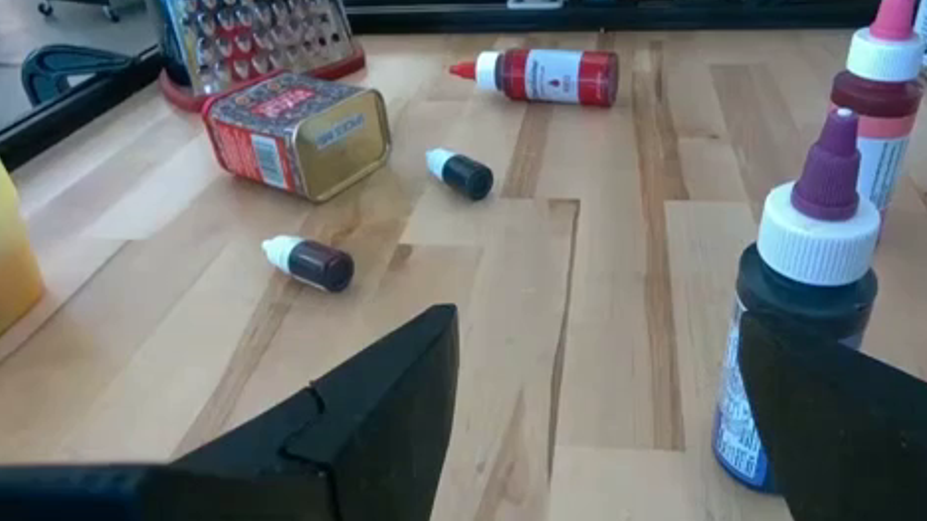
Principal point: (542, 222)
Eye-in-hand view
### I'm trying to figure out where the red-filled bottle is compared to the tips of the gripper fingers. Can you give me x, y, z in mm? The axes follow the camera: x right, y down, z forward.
(124, -74, 147)

